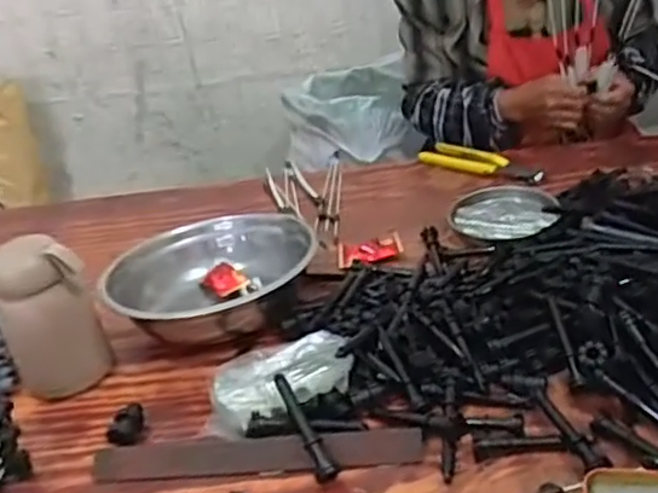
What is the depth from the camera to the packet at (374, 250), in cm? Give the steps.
Edge pixels: (337, 257), (402, 244)
Actual size across the view ≈ 7.6 cm
Size in pixels = √((402 - 337)² + (257 - 244)²) = 66 px
Focal length ≈ 720 px
Distance = focal length · actual size / size in pixels = 720 · 7.6 / 66 = 82.9 cm
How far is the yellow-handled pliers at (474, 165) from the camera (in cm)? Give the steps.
Edge pixels: (421, 151), (544, 175)
Actual size across the view ≈ 17.9 cm
Size in pixels = √((544 - 421)² + (175 - 151)²) = 125 px
Distance = focal length · actual size / size in pixels = 720 · 17.9 / 125 = 103.1 cm
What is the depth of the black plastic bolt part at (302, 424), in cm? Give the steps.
Edge pixels: (278, 374), (331, 480)
Actual size across the view ≈ 9.3 cm
Size in pixels = √((331 - 278)² + (480 - 374)²) = 119 px
Distance = focal length · actual size / size in pixels = 720 · 9.3 / 119 = 56.3 cm
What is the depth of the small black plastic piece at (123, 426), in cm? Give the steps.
Edge pixels: (128, 403), (127, 445)
Actual size across the view ≈ 3.6 cm
Size in pixels = √((128 - 127)² + (445 - 403)²) = 42 px
Distance = focal length · actual size / size in pixels = 720 · 3.6 / 42 = 61.7 cm
